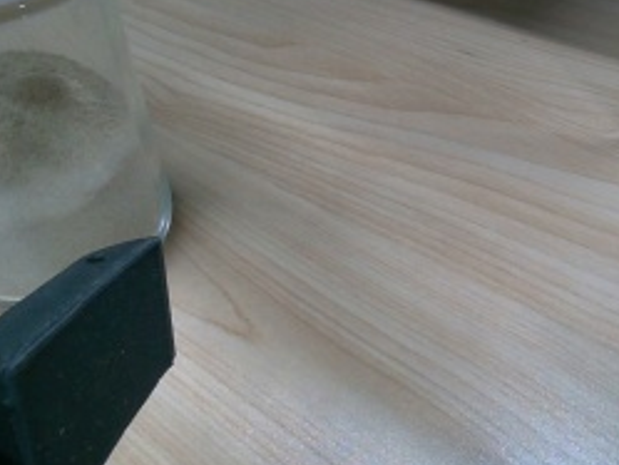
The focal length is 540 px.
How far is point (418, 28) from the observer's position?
0.776 feet

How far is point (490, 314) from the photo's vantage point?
0.419 feet

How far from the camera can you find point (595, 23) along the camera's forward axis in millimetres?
236

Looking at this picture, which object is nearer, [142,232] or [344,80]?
[142,232]

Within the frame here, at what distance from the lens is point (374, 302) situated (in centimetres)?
13.3

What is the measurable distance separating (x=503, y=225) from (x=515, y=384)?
0.164 feet

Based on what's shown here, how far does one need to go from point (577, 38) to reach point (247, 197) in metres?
0.170

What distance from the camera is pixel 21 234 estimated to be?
0.120 metres

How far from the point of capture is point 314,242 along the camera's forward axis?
148mm

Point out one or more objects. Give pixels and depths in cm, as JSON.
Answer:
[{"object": "jar", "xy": [3, 155], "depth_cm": 10.8}]

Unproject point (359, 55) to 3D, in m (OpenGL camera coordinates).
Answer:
(0.021, 0.073, -0.220)

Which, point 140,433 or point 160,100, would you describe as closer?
point 140,433

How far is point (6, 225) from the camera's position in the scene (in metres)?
0.118

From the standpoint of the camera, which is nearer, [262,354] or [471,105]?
[262,354]

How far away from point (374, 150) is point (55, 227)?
3.74 inches

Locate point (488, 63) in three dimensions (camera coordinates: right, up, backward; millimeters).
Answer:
(73, 69, -212)

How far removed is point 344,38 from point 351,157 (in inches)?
3.34

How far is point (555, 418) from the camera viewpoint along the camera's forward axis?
0.108m
